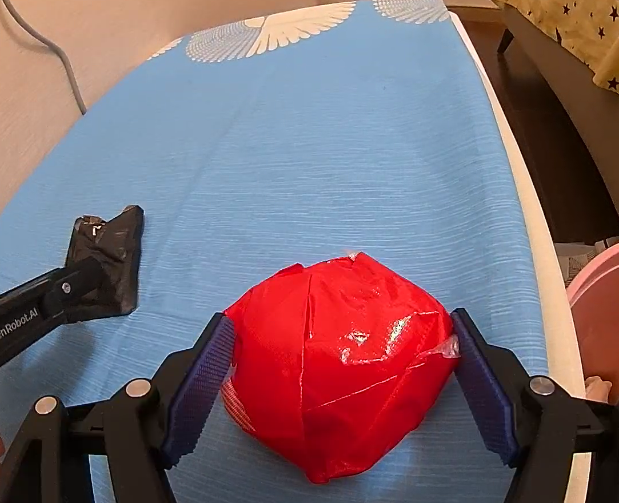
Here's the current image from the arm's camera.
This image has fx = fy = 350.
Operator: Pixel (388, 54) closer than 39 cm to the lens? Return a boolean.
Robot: True
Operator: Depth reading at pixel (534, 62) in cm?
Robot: 61.0 cm
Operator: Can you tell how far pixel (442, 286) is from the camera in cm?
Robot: 13.5 cm
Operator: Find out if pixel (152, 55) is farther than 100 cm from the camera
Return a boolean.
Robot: False
